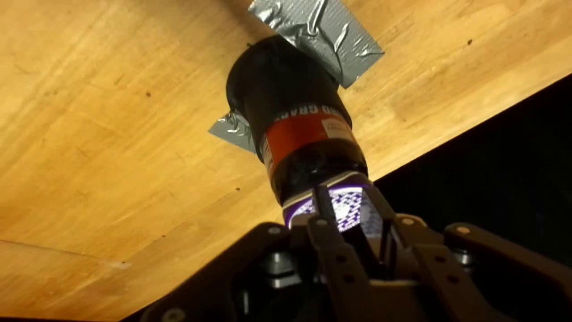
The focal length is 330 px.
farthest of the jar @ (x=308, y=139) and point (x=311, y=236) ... the jar @ (x=308, y=139)
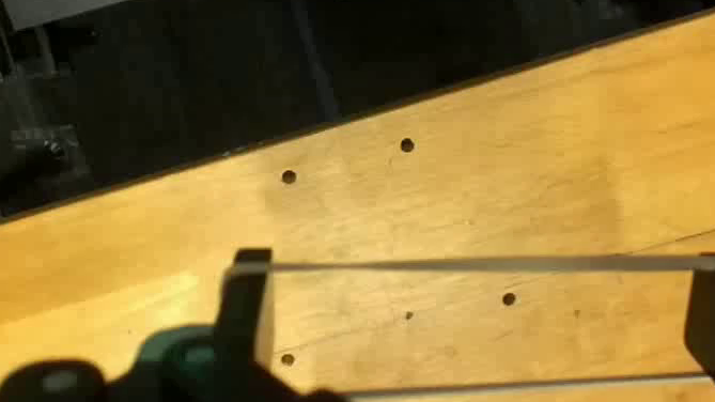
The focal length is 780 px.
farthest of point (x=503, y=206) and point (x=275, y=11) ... point (x=275, y=11)
